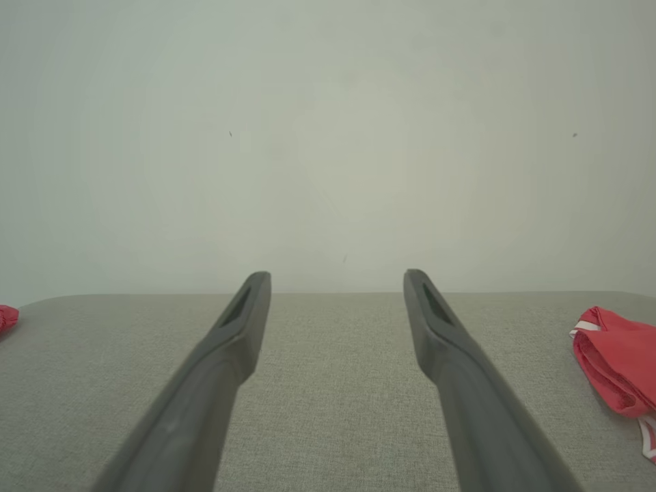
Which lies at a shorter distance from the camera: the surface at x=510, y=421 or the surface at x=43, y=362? surface at x=510, y=421
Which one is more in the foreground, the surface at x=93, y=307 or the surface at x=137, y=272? surface at x=93, y=307
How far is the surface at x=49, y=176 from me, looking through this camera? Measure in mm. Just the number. 734
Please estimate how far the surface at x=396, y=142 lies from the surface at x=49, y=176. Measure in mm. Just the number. 720
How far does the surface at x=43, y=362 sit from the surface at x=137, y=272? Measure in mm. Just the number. 378
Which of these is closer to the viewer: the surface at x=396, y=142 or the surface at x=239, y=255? surface at x=396, y=142
